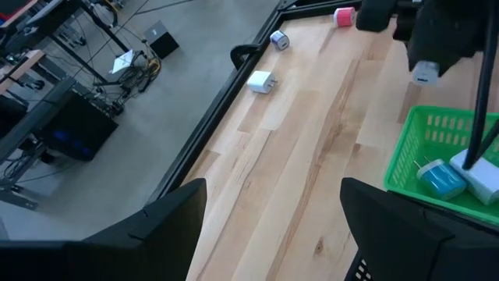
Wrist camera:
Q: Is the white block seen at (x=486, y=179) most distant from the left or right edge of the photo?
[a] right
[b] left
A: b
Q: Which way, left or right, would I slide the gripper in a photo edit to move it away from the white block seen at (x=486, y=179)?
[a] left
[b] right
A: a
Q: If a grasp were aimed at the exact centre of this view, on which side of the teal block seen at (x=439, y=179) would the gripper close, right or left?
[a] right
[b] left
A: b
